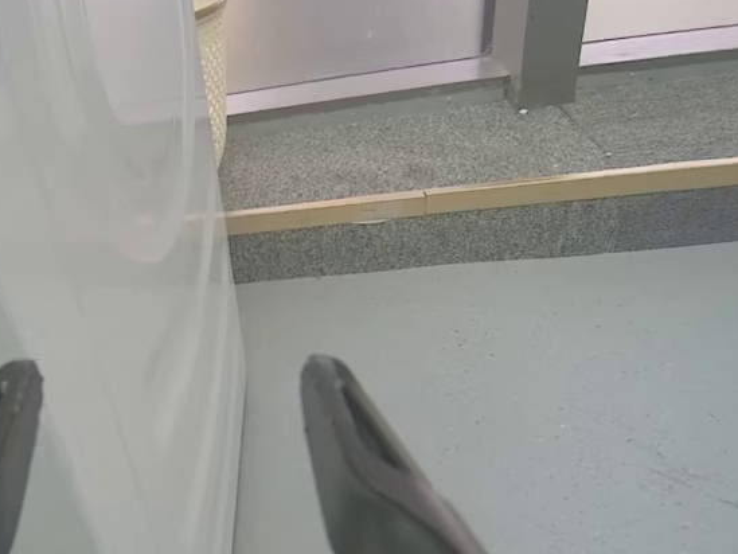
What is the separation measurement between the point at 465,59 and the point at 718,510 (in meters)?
0.783

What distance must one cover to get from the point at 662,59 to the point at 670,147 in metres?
0.254

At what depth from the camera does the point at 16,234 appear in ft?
0.626

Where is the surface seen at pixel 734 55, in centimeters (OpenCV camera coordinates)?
(54.8, -34.2, 120.6)

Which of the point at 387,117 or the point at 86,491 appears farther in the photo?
the point at 387,117

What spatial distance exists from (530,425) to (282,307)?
13.51 inches

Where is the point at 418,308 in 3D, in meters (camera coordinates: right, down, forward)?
(0.061, 0.043, 0.928)

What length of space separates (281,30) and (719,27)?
693 mm

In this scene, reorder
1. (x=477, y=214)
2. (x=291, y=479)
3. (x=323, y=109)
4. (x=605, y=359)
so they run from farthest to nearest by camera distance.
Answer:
(x=323, y=109) → (x=477, y=214) → (x=605, y=359) → (x=291, y=479)

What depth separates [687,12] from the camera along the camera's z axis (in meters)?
1.210

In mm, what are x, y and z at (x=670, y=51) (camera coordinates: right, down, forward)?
(452, -350, 1190)

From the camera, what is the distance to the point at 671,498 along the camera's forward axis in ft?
2.264

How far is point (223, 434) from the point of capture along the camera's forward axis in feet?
1.955

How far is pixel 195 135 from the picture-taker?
0.529 m

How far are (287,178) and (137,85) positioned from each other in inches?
25.03

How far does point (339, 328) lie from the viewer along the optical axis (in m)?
0.892

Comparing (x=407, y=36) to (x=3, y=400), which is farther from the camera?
(x=407, y=36)

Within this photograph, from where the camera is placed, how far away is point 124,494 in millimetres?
287

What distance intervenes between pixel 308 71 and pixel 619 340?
644 millimetres

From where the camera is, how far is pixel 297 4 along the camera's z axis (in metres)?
1.101

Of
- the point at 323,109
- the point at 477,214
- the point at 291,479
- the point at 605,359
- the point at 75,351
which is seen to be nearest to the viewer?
the point at 75,351

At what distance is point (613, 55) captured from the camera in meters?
1.186

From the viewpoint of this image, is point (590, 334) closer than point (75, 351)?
No
